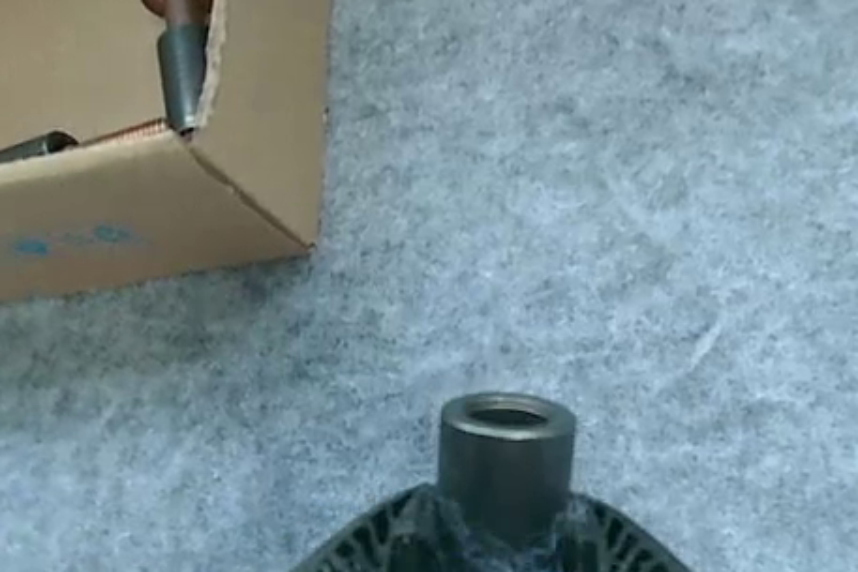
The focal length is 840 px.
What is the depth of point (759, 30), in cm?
19.4
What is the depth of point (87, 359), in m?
0.218
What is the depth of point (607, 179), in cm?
19.3
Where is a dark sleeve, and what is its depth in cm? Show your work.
Position in the image: (509, 454)
Endpoints: (497, 537), (511, 393)
Apparent span = sqrt((511 - 497)^2 + (537 - 393)^2) = 145 px
Real span: about 2.0 cm
Distance from the camera = focal length * real span / apparent span = 840 * 2.0 / 145 = 11.6 cm
